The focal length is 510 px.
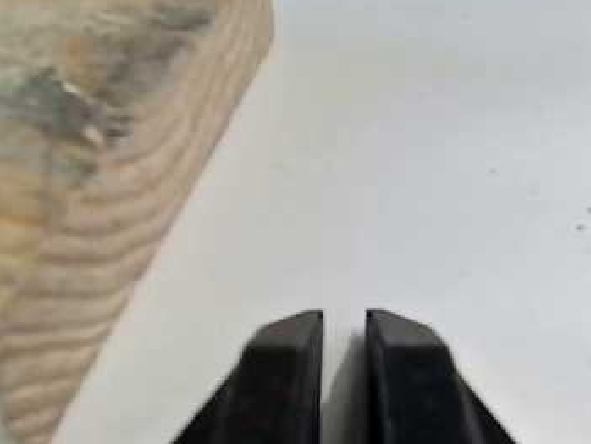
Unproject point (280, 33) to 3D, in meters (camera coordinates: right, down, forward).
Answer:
(-0.005, -0.061, 0.183)

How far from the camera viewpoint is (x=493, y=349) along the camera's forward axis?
93mm

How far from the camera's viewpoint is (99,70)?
126mm

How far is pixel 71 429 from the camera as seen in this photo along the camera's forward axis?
0.281ft

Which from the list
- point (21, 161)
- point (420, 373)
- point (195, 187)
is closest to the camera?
point (420, 373)

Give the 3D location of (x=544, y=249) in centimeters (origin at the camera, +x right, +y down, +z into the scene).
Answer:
(5.4, 0.6, 11.0)

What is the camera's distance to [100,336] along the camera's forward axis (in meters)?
0.098

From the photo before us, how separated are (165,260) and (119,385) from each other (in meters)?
0.031

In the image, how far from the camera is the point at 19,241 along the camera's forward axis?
8.8 cm

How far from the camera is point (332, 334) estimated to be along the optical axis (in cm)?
9.9

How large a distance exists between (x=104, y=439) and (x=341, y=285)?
2.07 inches

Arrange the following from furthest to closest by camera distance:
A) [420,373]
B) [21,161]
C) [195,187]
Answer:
[195,187]
[21,161]
[420,373]

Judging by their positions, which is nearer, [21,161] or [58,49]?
[21,161]

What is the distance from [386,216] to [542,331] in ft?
0.140

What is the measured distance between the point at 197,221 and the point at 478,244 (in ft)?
0.209

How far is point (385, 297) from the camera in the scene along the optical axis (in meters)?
0.103

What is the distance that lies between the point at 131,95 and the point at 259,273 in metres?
0.047

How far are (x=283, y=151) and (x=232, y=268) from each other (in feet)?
0.133

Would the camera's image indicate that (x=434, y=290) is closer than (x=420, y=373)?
No

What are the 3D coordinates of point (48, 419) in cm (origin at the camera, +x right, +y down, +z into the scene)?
(-4.2, 3.3, 8.5)

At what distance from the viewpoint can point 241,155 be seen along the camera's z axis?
13.8cm

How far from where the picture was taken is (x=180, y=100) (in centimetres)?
12.4

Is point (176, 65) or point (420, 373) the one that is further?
point (176, 65)
